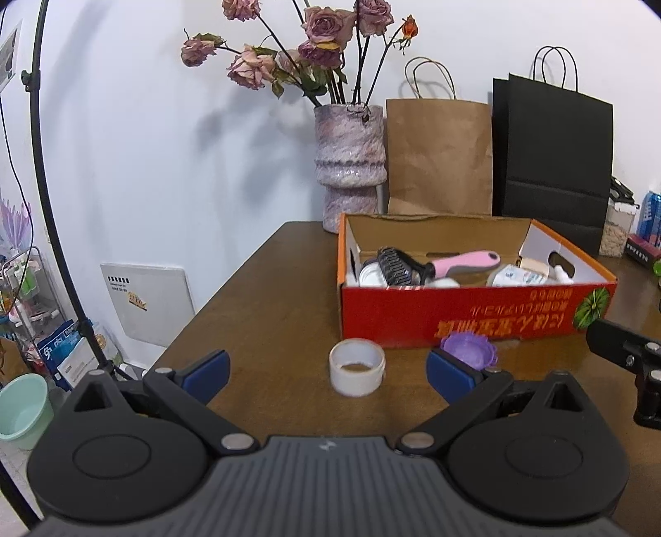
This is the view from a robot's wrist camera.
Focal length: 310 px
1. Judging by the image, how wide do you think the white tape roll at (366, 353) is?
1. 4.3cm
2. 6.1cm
1.
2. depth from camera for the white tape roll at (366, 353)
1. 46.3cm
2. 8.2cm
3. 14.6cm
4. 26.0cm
4.
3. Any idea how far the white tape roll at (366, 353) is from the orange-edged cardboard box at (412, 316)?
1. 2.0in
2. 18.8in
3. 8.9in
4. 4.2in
1.
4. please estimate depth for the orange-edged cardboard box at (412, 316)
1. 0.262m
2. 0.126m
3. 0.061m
1.
